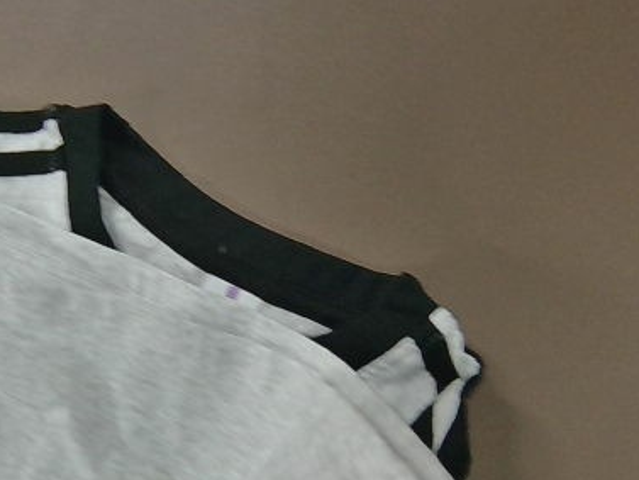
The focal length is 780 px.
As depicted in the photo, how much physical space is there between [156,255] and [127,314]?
0.029 m

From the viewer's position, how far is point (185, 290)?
1.100 feet

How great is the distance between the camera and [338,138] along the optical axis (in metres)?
0.339

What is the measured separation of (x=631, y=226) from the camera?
1.071ft

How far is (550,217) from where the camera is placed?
329mm

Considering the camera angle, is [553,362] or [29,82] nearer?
[553,362]

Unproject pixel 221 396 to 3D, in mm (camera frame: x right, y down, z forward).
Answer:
(-42, 66, 328)

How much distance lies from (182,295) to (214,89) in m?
0.092

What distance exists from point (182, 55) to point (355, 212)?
105 mm

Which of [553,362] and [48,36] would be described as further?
[48,36]

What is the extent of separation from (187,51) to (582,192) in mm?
177

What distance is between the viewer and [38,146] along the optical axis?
35.0 cm

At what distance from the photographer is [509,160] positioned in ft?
1.092

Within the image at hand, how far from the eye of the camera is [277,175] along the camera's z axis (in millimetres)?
340

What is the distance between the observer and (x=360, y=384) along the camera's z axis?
31.7cm

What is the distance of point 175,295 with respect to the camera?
1.101ft

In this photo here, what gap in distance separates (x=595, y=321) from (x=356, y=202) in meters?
0.106

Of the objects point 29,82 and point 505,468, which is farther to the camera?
point 29,82

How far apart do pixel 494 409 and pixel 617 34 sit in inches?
6.31

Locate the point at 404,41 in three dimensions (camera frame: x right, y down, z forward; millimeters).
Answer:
(36, -84, 342)

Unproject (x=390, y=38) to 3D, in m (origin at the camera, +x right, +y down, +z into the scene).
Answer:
(0.030, -0.086, 0.343)
